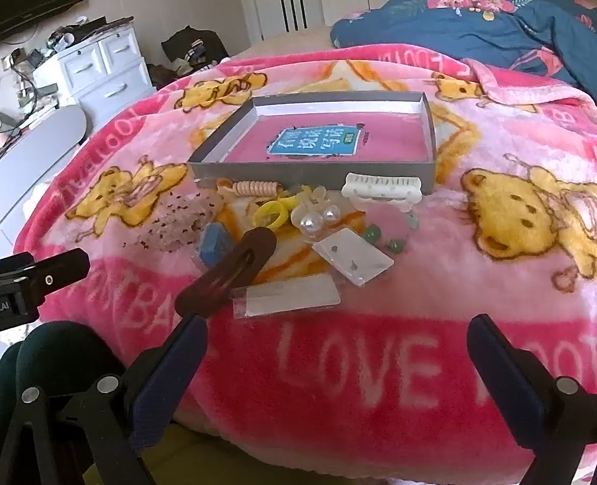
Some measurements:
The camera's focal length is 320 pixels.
I'm wondering how far the surface at x=73, y=133 is from the grey tray at x=309, y=170. Tell me briefly.
Around 127.8 centimetres.

Distance of the grey tray at x=309, y=170 from the lens? Answer in a sentence.
It's roughly 34.3 centimetres from the lens.

Which object has the greater depth, the surface at x=464, y=407 or the surface at x=229, y=50? Answer in a sentence.
That's the surface at x=229, y=50.

How far is the surface at x=464, y=407 located from the pink blanket at x=444, y=425? Tell me briefly.
Just about 1.7 centimetres.

Can you tell how far the surface at x=261, y=218 is from the camera? Answer in a sentence.
The surface at x=261, y=218 sits about 32.0 centimetres away.

Work out how far the surface at x=138, y=221 is from the camera's viewpoint. Tell me briefly.
Around 37.0 centimetres.

Taking depth into account, what's the distance between the surface at x=138, y=221 and the surface at x=457, y=261? Tell me briefly.
Roughly 36.1 centimetres in a straight line.

